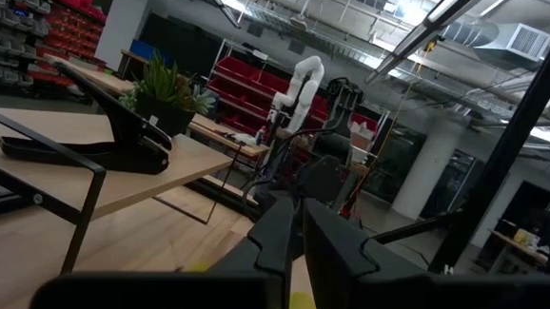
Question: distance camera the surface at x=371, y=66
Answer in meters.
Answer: It's 4.40 metres away.

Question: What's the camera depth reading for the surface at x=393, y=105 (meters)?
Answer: Close to 4.40 metres.

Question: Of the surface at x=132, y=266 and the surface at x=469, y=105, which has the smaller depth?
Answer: It looks like the surface at x=132, y=266 is nearer.

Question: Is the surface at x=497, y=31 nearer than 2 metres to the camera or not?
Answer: no

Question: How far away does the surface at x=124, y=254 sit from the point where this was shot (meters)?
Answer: 0.43 metres, roughly.

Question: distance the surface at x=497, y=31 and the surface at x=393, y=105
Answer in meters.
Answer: It comes to 1.48 metres.

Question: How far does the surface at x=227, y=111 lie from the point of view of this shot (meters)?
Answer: About 3.64 metres from the camera.

